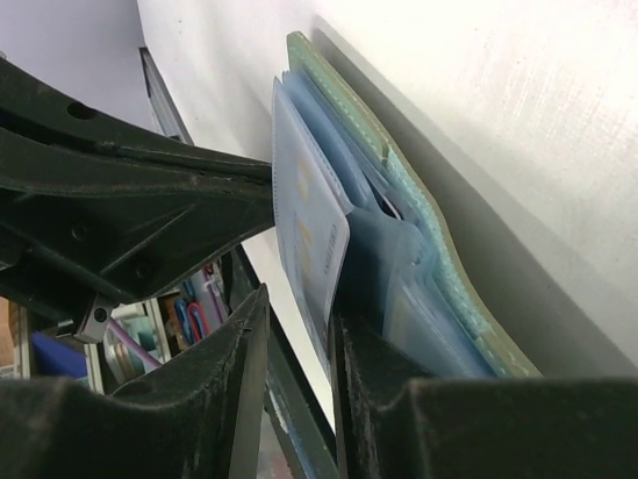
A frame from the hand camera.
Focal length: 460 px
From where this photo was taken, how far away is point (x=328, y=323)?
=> approximately 13.0 cm
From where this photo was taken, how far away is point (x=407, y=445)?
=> approximately 3.7 cm
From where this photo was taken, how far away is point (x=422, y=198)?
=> approximately 9.3 cm
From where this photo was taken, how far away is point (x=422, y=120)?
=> approximately 9.8 cm
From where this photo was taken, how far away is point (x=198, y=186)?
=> approximately 15.3 cm
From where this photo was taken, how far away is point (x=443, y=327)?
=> approximately 8.6 cm
